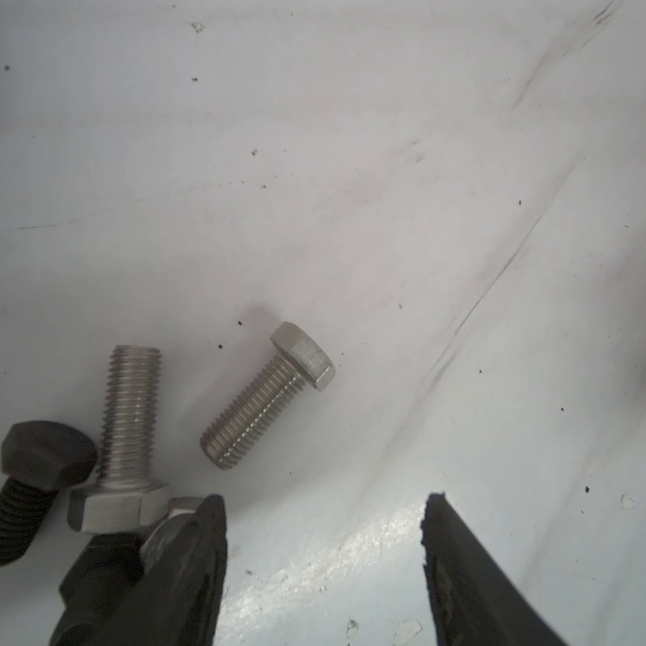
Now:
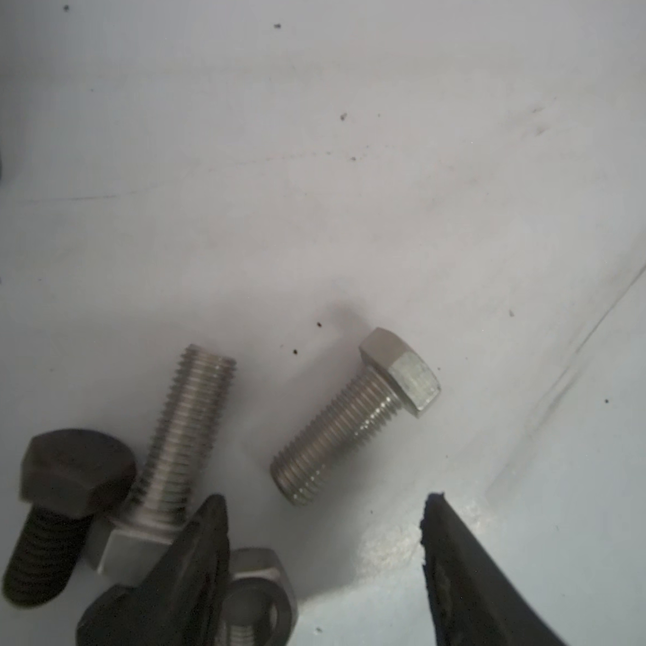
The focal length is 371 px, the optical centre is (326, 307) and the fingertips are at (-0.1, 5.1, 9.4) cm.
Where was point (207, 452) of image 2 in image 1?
[151, 431]
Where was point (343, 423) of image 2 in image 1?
[258, 399]
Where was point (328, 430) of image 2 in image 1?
[246, 406]
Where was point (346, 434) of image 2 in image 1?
[261, 407]
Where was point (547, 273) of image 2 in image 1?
[428, 272]
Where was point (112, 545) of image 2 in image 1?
[89, 510]
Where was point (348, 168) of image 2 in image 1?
[260, 194]
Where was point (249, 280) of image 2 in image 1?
[177, 290]
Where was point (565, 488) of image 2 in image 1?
[449, 442]
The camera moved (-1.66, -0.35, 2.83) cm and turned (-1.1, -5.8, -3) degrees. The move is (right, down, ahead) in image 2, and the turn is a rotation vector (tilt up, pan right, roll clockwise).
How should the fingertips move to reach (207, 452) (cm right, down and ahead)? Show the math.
Match in image 1: (151, 431)
Lens distortion: small
Without the rotation = (151, 431) rotated by (1.1, 5.8, 3) degrees = (190, 410)
Disparity in y = 410 - 452 = -42 px
Pixels from centre = 410 - 307 = 103 px
Depth = (focal length * move down - pixels from centre * move ahead) / disparity = (371 * (-0.35) - 103 * 2.83) / (-42) = (-129.85 - 291.49) / (-42) = -421.34 / (-42) = 10.0 cm
Right of the camera ~ -3.2 cm
Down from the camera ~ 3.7 cm
From the fingertips = (right, down, depth) - fingertips = (-3.2, 3.7, 10.0) - (-0.1, 5.1, 9.4) = (-3.1, -1.4, 0.6) cm
If I closed now, would that point be between the fingertips? maybe
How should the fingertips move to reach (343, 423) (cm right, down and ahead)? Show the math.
Match in image 1: (258, 399)
Lens distortion: small
Without the rotation = (258, 399) rotated by (1.1, 5.8, 3) degrees = (292, 388)
Disparity in x = 292 - 343 = -51 px
Pixels from centre = 292 - 326 = -34 px
Depth = (focal length * move right - pixels from centre * move ahead) / disparity = (371 * (-1.66) - (-34) * 2.83) / (-51) = (-615.86 - (-96.22)) / (-51) = -519.64 / (-51) = 10.2 cm
Right of the camera ~ 0.5 cm
Down from the camera ~ 3.0 cm
From the fingertips = (right, down, depth) - fingertips = (0.5, 3.0, 10.2) - (-0.1, 5.1, 9.4) = (0.6, -2.1, 0.8) cm
If I closed now, would that point be between the fingertips? no
